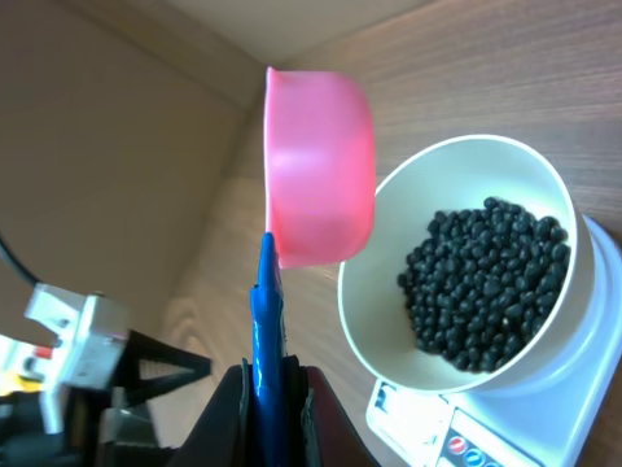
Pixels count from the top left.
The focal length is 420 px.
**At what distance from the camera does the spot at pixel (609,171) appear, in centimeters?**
It's 30.6 cm away.

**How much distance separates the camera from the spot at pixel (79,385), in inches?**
Maybe 9.2 in.

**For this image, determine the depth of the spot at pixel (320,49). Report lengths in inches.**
It's roughly 30.2 in from the lens.

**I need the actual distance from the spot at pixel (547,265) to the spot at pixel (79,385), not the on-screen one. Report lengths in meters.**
Estimated: 0.292 m.

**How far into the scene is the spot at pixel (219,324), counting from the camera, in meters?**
0.709 m, roughly.

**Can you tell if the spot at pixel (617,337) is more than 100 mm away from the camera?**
yes

